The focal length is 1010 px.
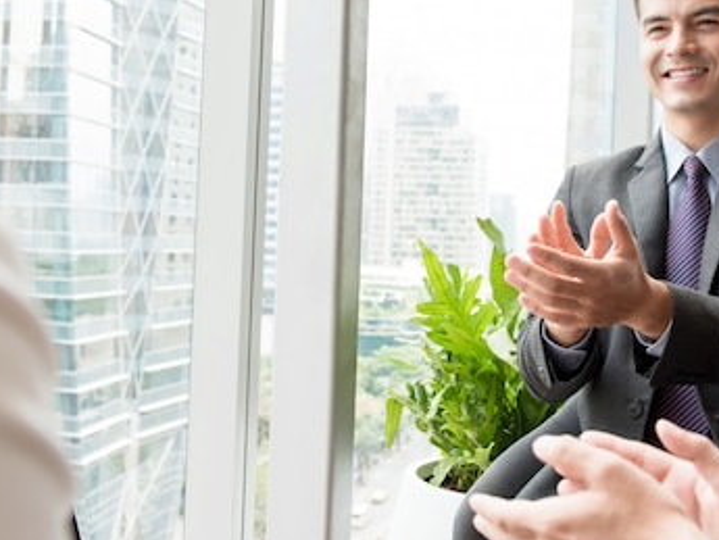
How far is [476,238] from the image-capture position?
283 cm

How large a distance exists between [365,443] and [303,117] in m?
0.92

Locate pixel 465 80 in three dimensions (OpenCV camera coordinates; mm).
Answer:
(289, -517, 2707)

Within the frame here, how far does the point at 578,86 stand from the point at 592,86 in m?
0.10

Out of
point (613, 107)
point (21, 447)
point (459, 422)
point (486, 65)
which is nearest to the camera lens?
point (21, 447)

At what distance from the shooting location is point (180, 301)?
6.49 feet

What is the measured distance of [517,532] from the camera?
3.58ft

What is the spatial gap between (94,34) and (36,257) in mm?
373

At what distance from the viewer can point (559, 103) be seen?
3051 millimetres

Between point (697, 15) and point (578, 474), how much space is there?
1.37 m

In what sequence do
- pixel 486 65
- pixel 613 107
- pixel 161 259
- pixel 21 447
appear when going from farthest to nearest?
1. pixel 613 107
2. pixel 486 65
3. pixel 161 259
4. pixel 21 447

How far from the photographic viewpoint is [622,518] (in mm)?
1007

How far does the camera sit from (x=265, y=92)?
2063mm

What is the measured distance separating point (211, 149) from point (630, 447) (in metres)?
1.12

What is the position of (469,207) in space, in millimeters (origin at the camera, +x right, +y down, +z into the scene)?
(308, -174, 2785)

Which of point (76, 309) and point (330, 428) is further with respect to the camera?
point (330, 428)

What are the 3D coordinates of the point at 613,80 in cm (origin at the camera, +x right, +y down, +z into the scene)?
(85, -63, 328)

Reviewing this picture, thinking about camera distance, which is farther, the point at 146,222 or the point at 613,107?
the point at 613,107

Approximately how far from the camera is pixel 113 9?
169cm

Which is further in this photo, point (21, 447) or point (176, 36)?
point (176, 36)

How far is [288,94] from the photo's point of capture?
200 cm

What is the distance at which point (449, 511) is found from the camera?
2.08 metres

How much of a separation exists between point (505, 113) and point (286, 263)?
3.53 feet
